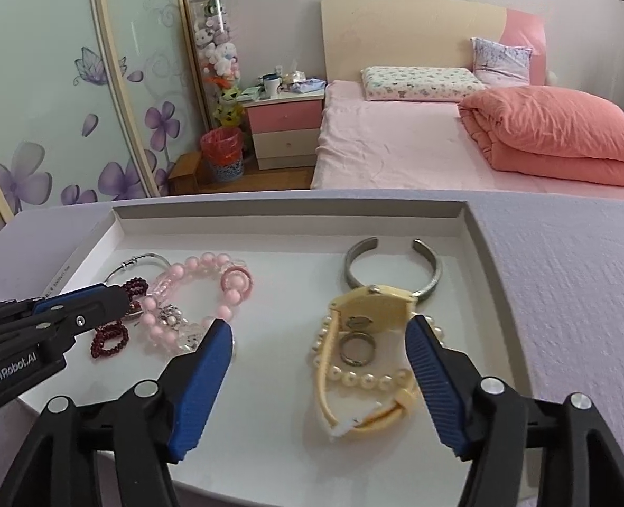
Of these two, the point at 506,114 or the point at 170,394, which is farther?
the point at 506,114

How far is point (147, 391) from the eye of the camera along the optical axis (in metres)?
0.072

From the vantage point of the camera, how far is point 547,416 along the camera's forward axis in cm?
6.1

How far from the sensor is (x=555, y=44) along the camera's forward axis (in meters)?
1.417

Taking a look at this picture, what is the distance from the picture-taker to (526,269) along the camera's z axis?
0.214 m

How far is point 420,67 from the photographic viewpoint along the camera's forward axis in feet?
5.347

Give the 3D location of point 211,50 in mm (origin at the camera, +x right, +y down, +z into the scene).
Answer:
(-623, -1220, 1632)

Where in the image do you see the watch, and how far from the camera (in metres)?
(373, 314), 0.174 metres

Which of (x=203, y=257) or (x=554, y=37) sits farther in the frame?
(x=554, y=37)

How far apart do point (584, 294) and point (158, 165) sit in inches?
72.36

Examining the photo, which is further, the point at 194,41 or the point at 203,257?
the point at 194,41

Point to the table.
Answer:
[611, 319]

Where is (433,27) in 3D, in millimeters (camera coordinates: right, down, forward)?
(727, -1354, 1510)

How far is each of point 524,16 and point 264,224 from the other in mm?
2291

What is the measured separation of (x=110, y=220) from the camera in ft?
0.915

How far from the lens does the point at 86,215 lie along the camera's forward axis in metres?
0.356

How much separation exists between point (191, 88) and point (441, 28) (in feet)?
5.414

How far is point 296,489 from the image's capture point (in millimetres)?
126

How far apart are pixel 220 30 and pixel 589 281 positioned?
2.074 metres
